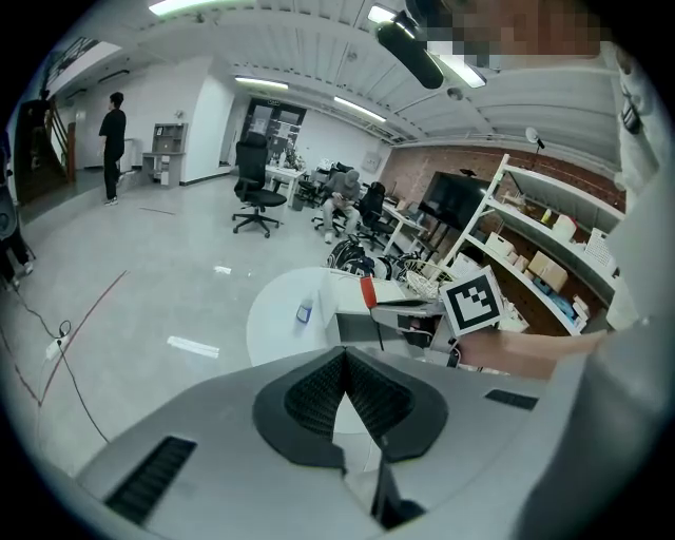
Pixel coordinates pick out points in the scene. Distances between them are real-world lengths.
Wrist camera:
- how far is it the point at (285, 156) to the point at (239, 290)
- about 2.5 metres
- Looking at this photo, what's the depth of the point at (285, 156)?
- about 2.4 metres
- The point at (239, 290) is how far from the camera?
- about 1.1 metres
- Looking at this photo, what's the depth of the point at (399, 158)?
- about 3.9 metres
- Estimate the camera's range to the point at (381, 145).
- about 4.2 metres
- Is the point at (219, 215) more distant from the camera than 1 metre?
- yes
